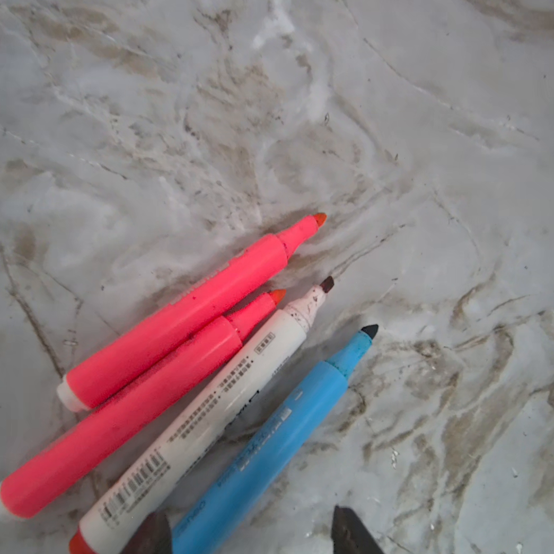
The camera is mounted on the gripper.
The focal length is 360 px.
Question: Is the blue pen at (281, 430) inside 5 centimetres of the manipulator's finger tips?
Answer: yes

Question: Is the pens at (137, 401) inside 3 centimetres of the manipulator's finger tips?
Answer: no

